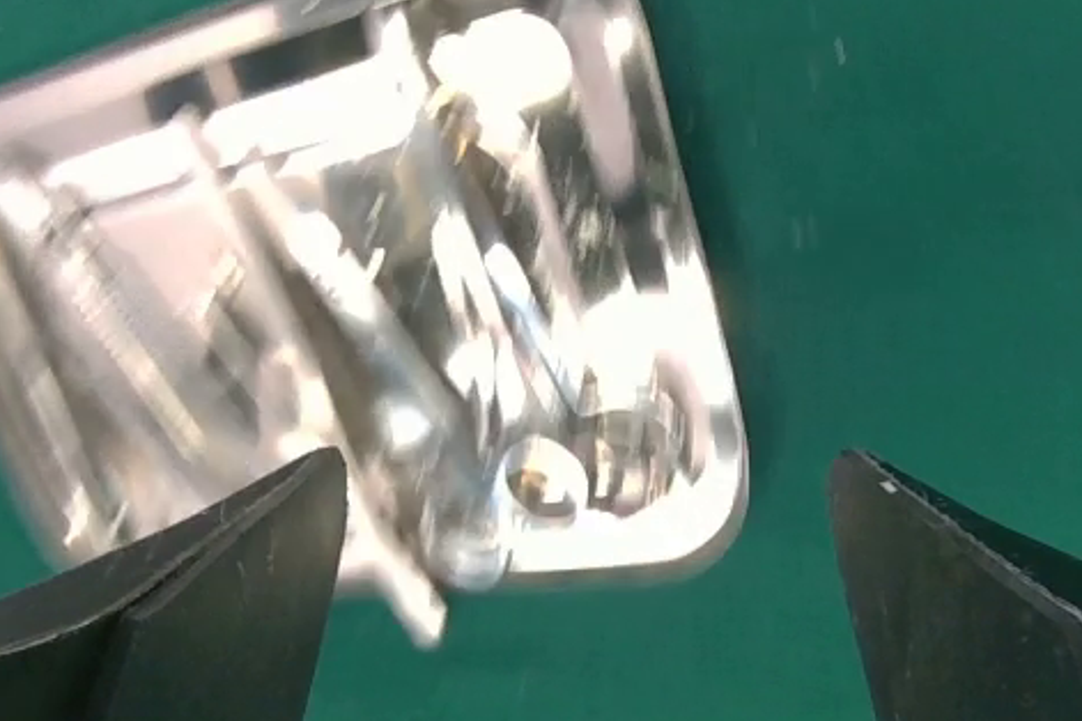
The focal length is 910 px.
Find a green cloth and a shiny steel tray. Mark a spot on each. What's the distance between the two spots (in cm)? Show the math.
Green cloth: pixel (986, 44), depth ≈ 17.9 cm
Shiny steel tray: pixel (364, 210), depth ≈ 23.2 cm
Offset in the image plane ≈ 13.9 cm
Depth offset = 23.2 − 17.9 = 5.3 cm
Distance = √(offset in the image plane² + depth offset²) = √(13.9² + 5.3²) = 14.9 cm
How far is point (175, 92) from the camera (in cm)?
23.4
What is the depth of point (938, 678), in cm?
10.4
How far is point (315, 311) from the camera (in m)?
0.247
